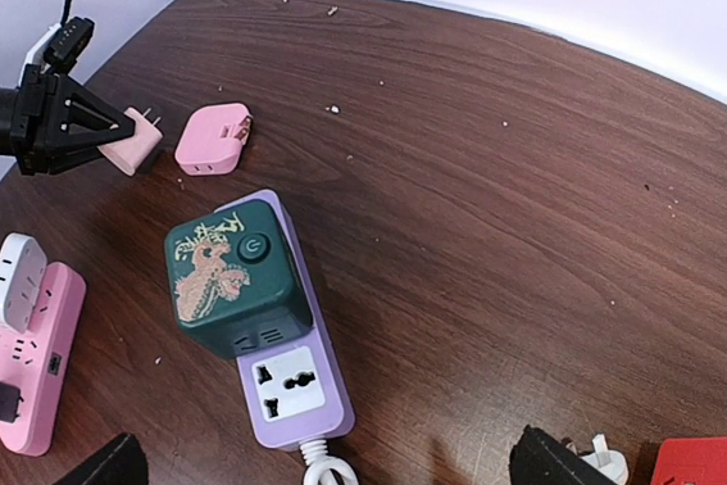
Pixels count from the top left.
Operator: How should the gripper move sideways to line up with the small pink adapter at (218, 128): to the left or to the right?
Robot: Left.
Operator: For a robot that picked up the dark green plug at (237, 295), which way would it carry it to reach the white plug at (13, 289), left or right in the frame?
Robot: Left.
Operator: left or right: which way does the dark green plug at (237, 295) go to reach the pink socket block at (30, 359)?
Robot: Left.
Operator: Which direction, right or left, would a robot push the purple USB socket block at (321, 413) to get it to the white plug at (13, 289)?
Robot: Left.
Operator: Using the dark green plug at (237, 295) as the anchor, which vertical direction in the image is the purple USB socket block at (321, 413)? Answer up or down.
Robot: Down.
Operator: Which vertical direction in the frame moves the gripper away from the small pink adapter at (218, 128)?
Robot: Down.
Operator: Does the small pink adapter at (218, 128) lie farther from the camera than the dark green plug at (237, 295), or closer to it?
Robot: Farther.
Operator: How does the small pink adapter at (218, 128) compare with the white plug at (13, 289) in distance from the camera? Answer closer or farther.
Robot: Farther.
